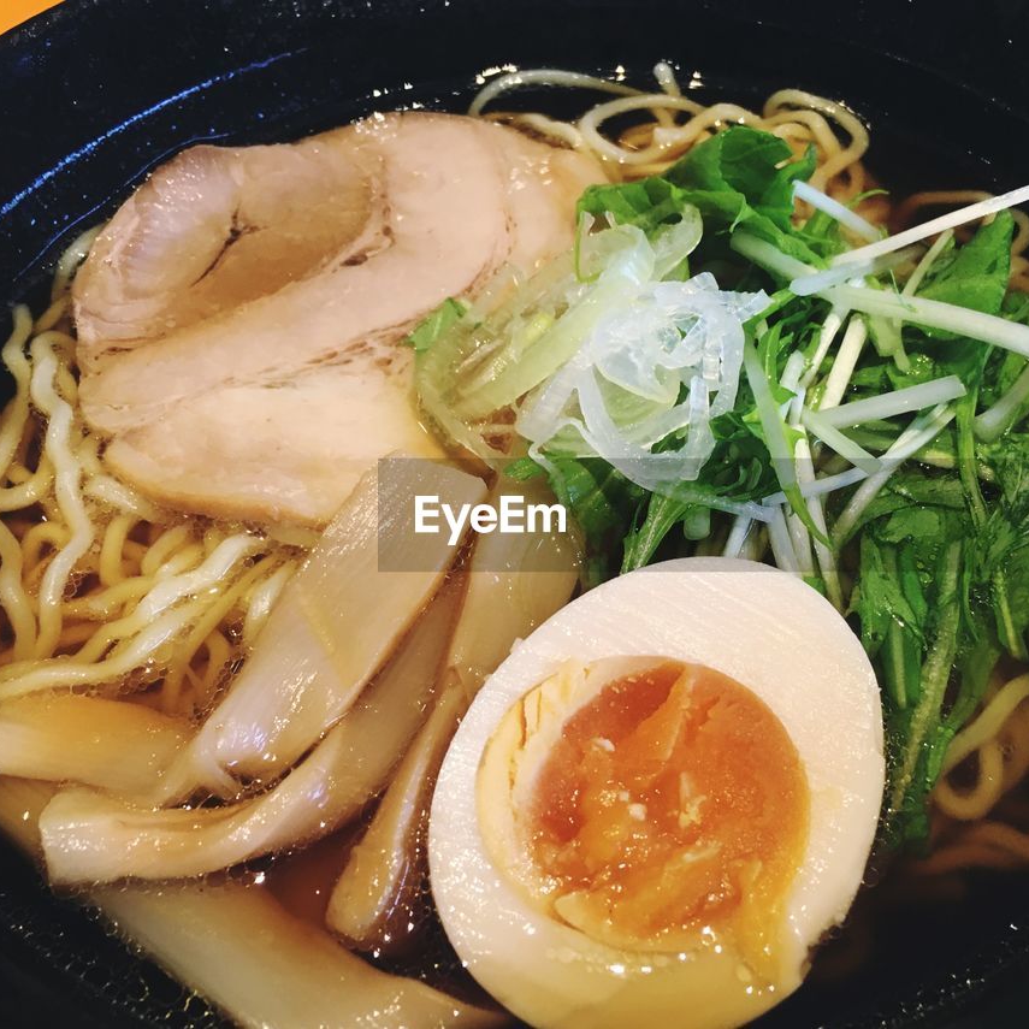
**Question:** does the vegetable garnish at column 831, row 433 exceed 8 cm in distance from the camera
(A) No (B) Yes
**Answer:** (B) Yes

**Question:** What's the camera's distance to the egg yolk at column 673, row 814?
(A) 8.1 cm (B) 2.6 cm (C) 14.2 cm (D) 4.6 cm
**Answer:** (C) 14.2 cm

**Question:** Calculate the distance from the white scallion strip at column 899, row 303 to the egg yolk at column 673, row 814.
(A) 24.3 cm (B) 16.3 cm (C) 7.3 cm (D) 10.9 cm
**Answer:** (C) 7.3 cm

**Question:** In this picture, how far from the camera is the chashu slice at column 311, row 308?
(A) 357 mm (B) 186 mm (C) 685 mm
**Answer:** (B) 186 mm

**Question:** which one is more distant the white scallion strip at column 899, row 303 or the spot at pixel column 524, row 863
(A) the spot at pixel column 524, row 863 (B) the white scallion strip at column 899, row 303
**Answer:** (B) the white scallion strip at column 899, row 303

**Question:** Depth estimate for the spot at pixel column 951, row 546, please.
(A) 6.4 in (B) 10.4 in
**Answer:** (A) 6.4 in

